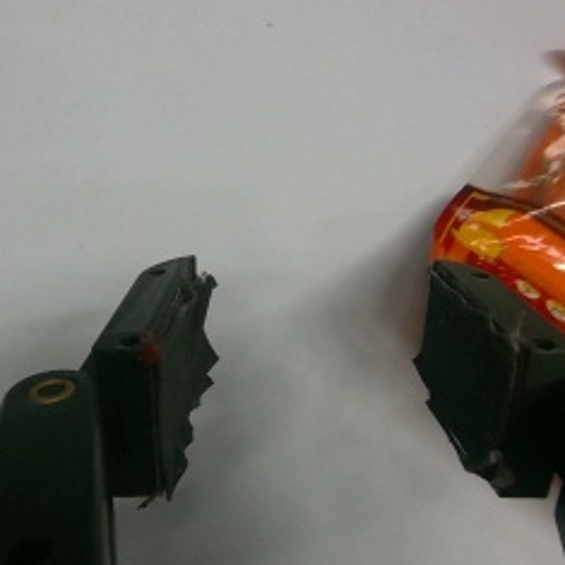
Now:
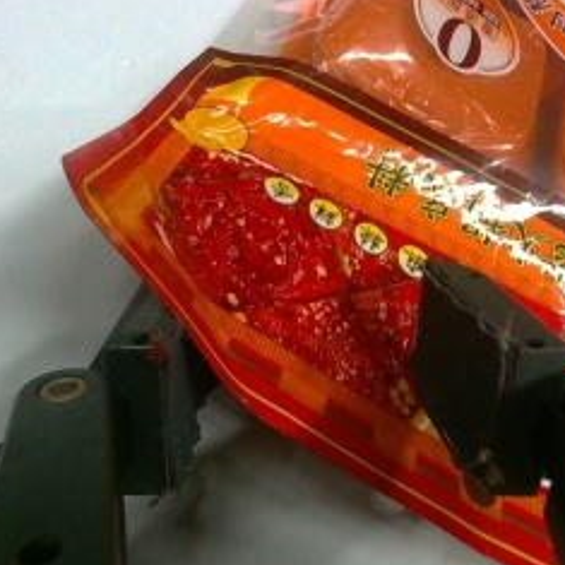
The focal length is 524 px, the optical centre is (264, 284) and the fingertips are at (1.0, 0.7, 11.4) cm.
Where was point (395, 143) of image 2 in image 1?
out of view
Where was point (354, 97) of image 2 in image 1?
out of view
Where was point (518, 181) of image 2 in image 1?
out of view
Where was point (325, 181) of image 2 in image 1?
[553, 286]
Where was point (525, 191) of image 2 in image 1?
out of view
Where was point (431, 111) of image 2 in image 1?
out of view
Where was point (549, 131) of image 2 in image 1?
out of view
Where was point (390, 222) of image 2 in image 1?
out of view
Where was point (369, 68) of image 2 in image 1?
out of view
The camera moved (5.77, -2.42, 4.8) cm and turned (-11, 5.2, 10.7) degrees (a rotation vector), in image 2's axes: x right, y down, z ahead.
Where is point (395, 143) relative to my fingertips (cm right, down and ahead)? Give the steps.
In image 1: out of view, so can't triangulate
Depth ≈ 13.0 cm
Right of the camera = (x − centre x) × depth / focal length = (395 − 264) × 13.0 / 524 = 3.2 cm
Down from the camera = (y − centre y) × depth / focal length = (143 − 284) × 13.0 / 524 = -3.5 cm
From the fingertips = (right, down, depth) − fingertips = (3.2, -3.5, 13.0) − (1.0, 0.7, 11.4) = (2.2, -4.2, 1.6) cm
Would the fingertips close on that exact spot? no
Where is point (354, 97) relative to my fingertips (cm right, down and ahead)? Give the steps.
In image 1: out of view, so can't triangulate
Depth ≈ 13.3 cm
Right of the camera = (x − centre x) × depth / focal length = (354 − 264) × 13.3 / 524 = 2.3 cm
Down from the camera = (y − centre y) × depth / focal length = (97 − 284) × 13.3 / 524 = -4.7 cm
From the fingertips = (right, down, depth) − fingertips = (2.3, -4.7, 13.3) − (1.0, 0.7, 11.4) = (1.3, -5.4, 1.9) cm
Would the fingertips close on that exact spot? no
